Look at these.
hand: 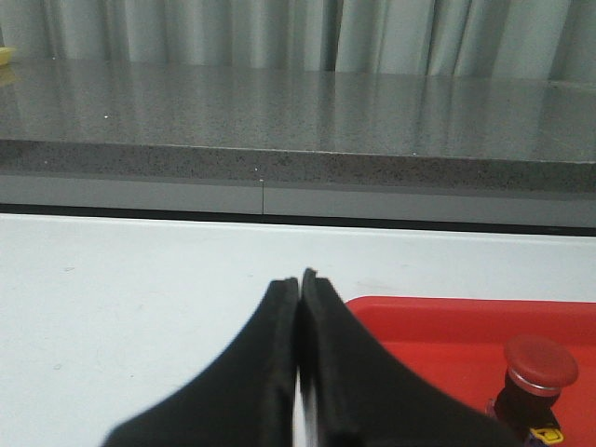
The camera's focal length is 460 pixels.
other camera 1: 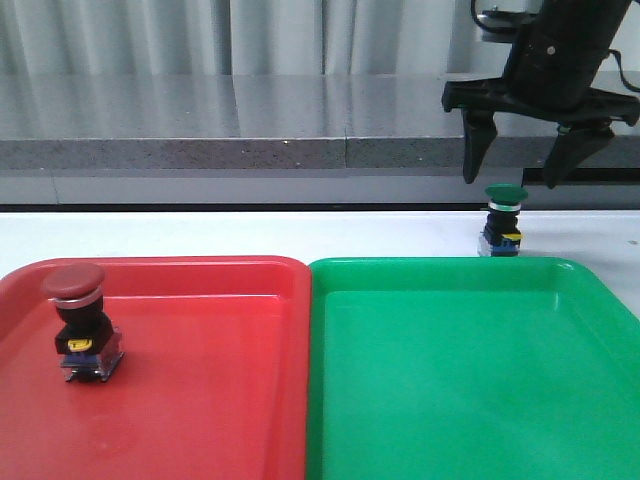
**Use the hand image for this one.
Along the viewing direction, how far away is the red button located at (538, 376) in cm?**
25.0cm.

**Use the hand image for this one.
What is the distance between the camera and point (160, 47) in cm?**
108.3cm.

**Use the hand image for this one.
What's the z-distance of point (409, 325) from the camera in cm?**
37.9cm.

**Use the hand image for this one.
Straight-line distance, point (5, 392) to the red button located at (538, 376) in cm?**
34.8cm.

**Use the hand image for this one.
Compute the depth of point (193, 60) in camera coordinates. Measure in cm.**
106.8cm.

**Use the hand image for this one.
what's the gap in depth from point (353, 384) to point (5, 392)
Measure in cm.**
25.3cm.

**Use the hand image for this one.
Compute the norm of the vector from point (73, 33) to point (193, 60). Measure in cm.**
27.6cm.

